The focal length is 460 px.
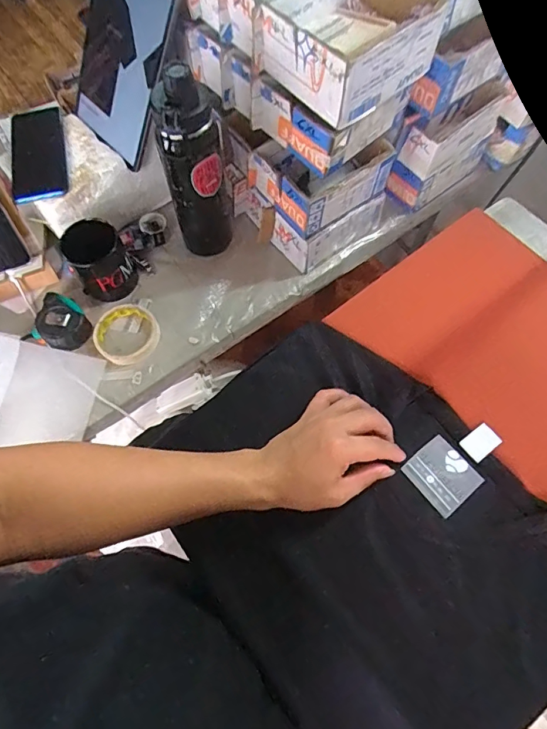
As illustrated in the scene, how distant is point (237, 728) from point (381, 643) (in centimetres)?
16.4

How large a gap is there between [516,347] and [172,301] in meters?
0.49

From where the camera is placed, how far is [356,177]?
0.62 meters

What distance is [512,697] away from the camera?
15.69 inches

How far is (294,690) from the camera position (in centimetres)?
42.9

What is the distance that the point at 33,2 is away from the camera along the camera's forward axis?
1.14 meters

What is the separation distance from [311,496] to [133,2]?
649 mm

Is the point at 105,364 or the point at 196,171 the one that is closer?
the point at 196,171

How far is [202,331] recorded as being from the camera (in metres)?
0.69

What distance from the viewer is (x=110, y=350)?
2.310 feet

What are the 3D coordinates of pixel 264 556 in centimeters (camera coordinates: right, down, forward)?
(-0.8, 19.0, 45.6)

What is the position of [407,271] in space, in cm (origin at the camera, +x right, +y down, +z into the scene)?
(16.6, -11.5, 56.7)

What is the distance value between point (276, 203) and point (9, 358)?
448 mm

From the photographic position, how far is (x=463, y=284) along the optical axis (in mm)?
559

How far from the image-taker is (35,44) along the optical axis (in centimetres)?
105.0

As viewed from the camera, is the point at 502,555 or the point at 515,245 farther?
the point at 515,245

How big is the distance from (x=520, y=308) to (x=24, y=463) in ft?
1.77

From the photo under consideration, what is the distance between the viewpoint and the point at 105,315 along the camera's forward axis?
701 mm

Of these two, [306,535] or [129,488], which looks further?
[306,535]

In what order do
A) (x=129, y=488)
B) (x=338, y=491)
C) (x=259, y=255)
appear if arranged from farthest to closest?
(x=259, y=255) → (x=338, y=491) → (x=129, y=488)

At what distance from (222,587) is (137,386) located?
1.087ft

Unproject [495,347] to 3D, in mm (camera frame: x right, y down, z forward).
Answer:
(255, -20, 527)

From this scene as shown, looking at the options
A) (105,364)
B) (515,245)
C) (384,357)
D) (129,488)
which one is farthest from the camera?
(105,364)
